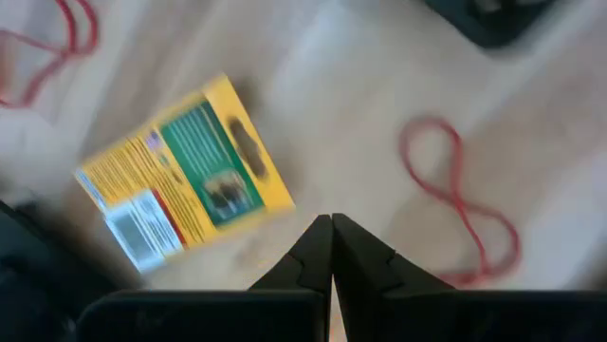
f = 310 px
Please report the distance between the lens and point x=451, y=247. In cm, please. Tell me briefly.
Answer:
Estimated at 15.6 cm.
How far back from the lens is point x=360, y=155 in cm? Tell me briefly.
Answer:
About 15.2 cm from the camera.
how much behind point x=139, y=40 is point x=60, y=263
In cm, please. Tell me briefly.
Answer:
3.3 cm farther.
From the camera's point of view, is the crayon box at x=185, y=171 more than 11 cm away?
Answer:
yes
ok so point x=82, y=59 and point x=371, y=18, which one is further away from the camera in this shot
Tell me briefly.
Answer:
Point x=82, y=59.
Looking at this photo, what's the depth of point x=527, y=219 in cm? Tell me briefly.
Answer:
Depth: 14.4 cm.
